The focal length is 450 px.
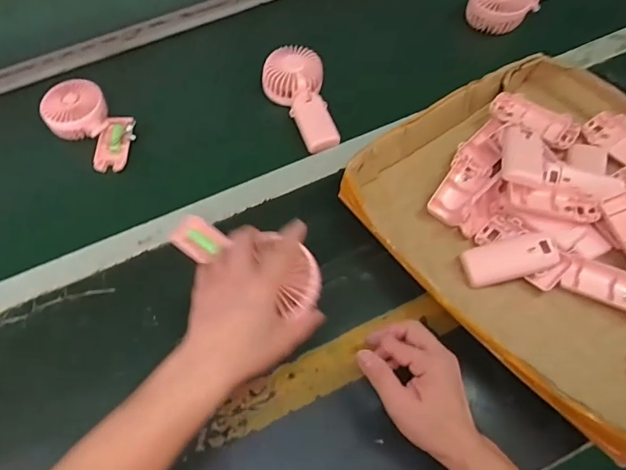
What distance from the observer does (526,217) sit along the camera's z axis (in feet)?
1.788

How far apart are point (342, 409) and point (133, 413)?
0.720 ft

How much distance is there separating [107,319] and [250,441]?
0.213m

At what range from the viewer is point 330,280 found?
1.761 feet

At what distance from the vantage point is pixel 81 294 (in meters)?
0.504

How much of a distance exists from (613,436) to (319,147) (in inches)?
17.05

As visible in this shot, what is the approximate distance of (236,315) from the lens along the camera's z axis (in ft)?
1.225

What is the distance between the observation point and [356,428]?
17.62 inches

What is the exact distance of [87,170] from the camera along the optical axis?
594 mm

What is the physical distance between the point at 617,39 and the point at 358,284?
56.0 centimetres

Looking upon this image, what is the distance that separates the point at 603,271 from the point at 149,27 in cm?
72.5

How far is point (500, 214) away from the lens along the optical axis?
560mm

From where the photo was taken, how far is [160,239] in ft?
1.777

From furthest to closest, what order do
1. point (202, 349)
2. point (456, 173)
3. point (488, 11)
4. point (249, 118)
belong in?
point (488, 11), point (249, 118), point (456, 173), point (202, 349)

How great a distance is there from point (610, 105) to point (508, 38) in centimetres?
22.0

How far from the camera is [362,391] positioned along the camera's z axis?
46.2cm

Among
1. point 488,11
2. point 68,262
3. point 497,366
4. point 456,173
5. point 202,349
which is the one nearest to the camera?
point 202,349

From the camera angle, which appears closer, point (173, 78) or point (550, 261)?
point (550, 261)

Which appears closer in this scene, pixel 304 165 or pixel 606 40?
pixel 304 165

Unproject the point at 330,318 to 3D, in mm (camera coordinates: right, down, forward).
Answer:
(17, 97, 517)

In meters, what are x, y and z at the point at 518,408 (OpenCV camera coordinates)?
(0.197, 0.172, 0.462)

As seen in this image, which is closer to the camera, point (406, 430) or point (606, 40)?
point (406, 430)

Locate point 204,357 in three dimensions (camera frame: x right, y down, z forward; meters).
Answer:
(-0.090, 0.100, 0.351)
